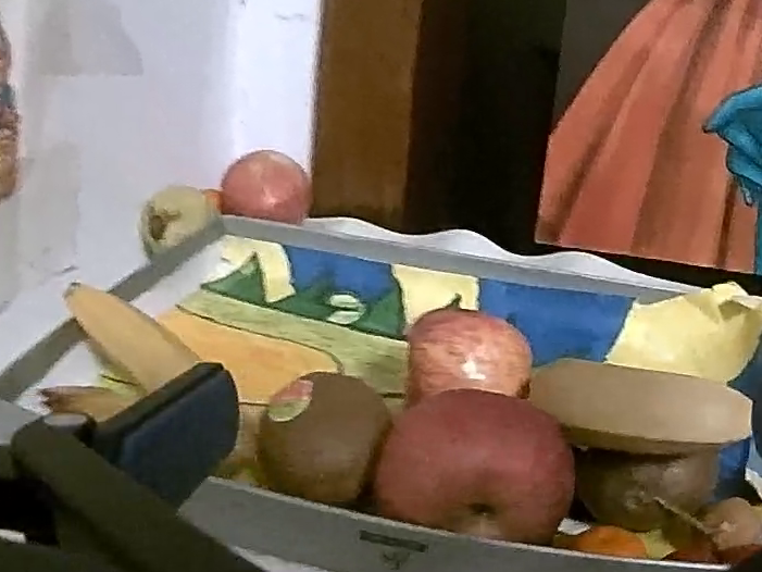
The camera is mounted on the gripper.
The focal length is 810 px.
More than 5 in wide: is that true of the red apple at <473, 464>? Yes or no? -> no
